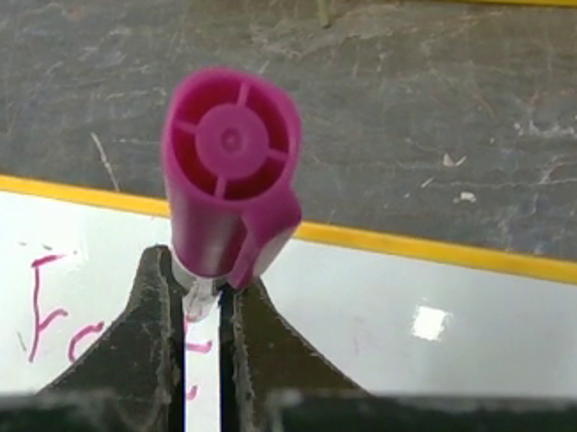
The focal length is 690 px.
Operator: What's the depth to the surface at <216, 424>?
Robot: 24.3 cm
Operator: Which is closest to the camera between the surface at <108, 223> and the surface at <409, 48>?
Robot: the surface at <108, 223>
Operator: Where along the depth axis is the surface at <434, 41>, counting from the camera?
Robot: 43.7 cm
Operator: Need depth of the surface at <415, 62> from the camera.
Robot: 43.3 cm
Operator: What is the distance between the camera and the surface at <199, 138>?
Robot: 6.0 cm
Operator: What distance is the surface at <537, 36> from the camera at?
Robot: 42.0 cm
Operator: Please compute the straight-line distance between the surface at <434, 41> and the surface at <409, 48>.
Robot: 1.5 cm
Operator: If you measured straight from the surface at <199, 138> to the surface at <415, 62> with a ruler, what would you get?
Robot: 39.3 cm
